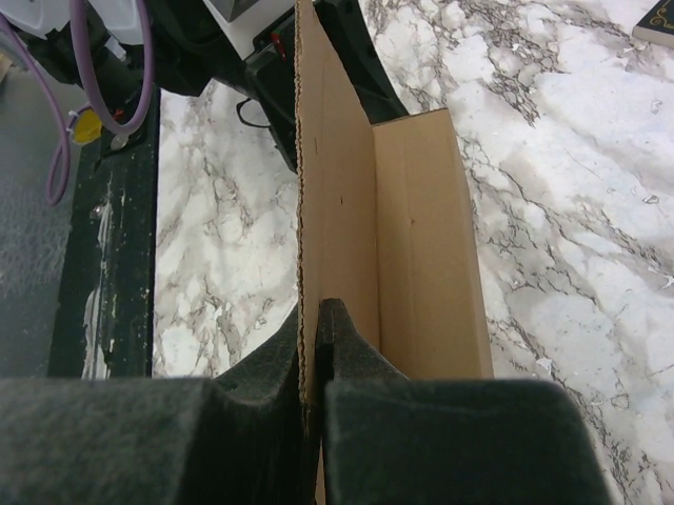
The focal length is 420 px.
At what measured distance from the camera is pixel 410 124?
257 mm

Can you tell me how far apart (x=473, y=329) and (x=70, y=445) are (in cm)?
18.9

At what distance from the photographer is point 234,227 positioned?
40.5 cm

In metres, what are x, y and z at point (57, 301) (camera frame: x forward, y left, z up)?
(0.456, 0.313, -0.052)

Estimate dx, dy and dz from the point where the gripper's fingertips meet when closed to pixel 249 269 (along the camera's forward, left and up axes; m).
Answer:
(0.228, 0.075, 0.004)

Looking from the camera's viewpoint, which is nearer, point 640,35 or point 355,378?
point 355,378

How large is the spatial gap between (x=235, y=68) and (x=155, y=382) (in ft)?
1.088

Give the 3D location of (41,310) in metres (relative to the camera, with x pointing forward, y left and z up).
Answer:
(0.459, 0.333, -0.063)

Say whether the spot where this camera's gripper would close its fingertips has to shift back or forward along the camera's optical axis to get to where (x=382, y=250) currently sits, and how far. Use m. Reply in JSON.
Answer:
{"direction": "forward", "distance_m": 0.079}

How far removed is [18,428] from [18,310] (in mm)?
566

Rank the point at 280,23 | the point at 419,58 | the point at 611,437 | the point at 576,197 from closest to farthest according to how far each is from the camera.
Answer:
the point at 611,437, the point at 280,23, the point at 576,197, the point at 419,58

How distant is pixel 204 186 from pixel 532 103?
32.6 centimetres

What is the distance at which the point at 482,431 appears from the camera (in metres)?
0.032

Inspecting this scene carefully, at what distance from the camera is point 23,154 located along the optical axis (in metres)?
0.629

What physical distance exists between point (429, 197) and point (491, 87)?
0.191 metres

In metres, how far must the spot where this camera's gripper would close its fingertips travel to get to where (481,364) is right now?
0.094

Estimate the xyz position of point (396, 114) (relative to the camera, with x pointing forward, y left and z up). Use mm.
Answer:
(300, -42, 102)

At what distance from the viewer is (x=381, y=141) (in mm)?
256

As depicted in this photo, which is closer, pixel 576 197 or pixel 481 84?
pixel 576 197

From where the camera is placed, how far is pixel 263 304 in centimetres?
35.6

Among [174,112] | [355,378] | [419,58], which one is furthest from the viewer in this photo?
[174,112]

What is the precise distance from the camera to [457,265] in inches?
8.39

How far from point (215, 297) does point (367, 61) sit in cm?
23.7

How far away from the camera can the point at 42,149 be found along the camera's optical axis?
61.2cm

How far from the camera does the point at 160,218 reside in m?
0.452

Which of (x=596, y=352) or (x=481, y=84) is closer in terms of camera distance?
(x=596, y=352)

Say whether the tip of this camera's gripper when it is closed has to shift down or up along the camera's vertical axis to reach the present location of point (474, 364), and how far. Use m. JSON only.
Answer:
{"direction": "down", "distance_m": 0.033}
